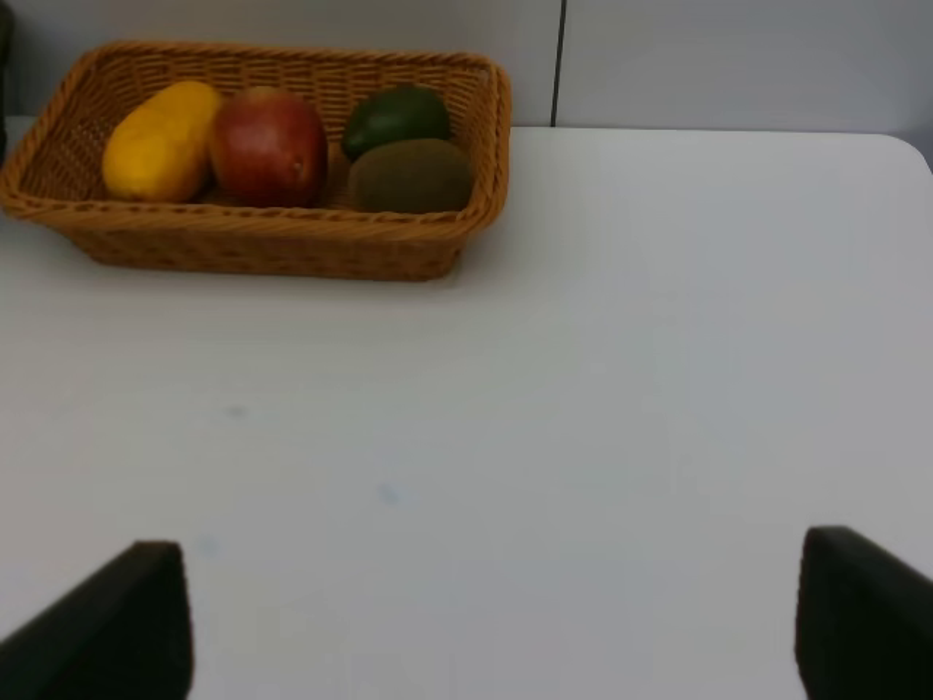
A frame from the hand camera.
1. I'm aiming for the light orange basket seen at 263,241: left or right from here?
left
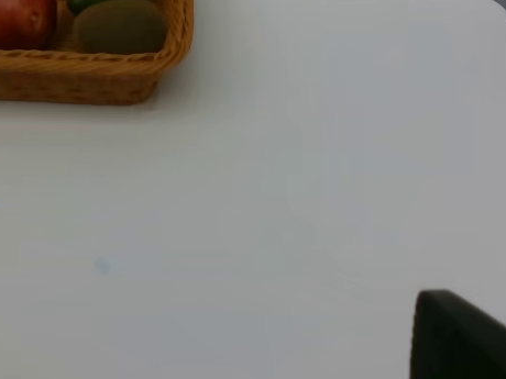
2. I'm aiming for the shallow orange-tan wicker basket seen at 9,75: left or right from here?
left
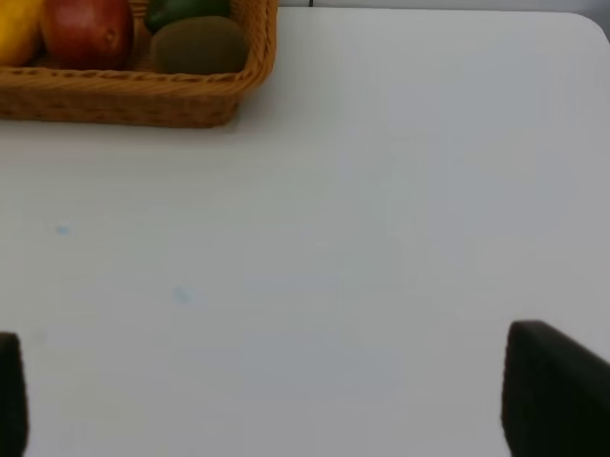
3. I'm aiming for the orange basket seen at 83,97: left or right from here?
left
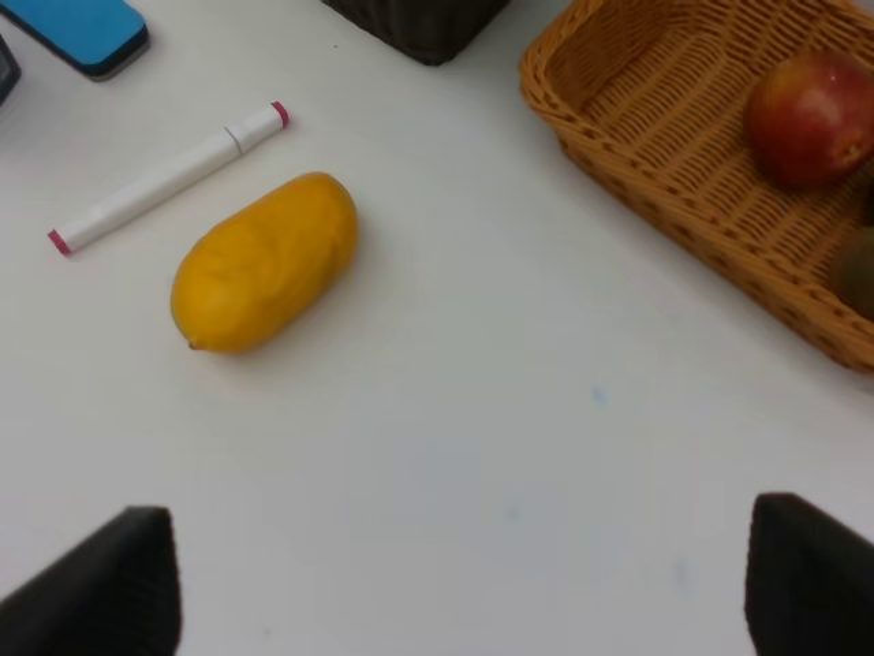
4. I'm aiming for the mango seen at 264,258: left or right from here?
left
